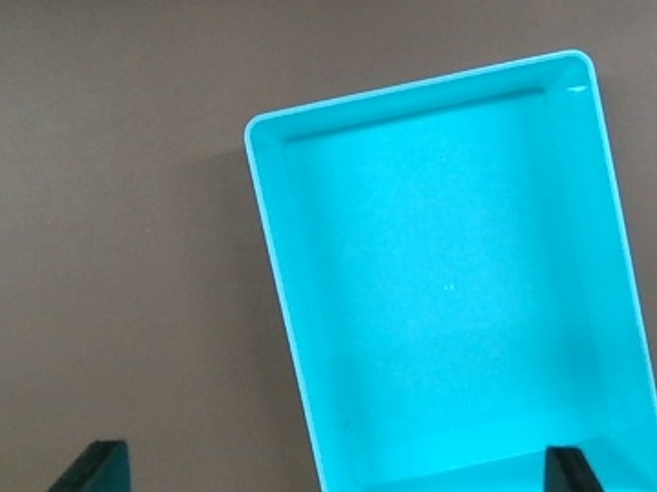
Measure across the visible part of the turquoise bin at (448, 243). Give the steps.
Actual size ≈ 24.2 cm
Opposite edges: (291, 343), (632, 272)
Apparent size = sqrt((632 - 291)^2 + (343 - 272)^2) = 348 px
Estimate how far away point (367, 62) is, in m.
0.577
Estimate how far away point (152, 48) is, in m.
0.575
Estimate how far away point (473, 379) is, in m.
0.585
